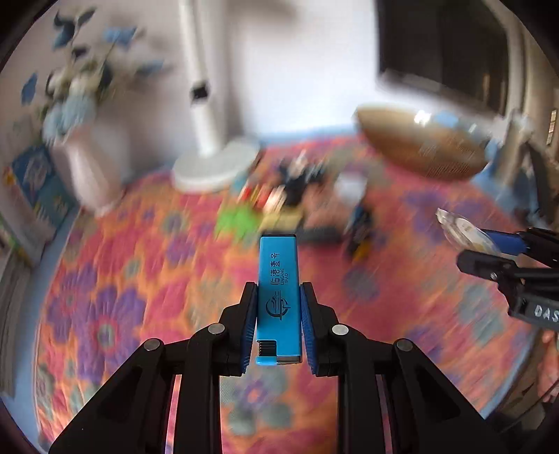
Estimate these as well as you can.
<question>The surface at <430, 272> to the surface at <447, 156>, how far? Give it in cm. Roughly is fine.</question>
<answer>33 cm</answer>
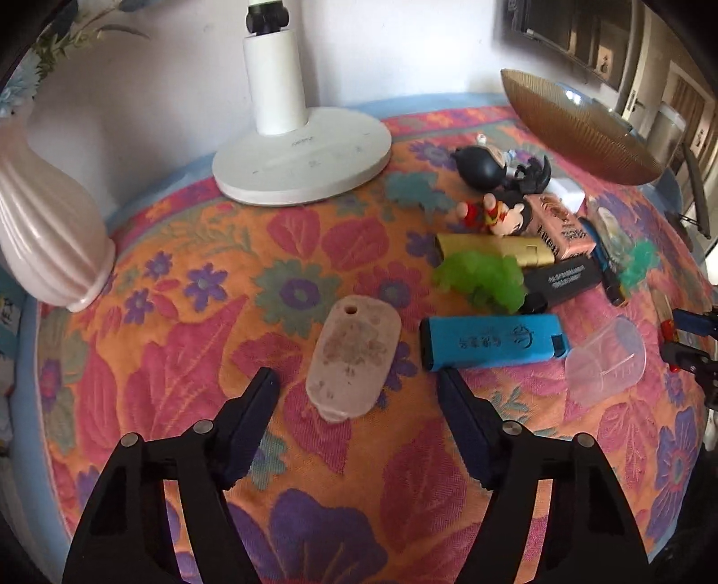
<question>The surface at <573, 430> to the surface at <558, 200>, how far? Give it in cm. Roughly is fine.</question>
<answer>17 cm</answer>
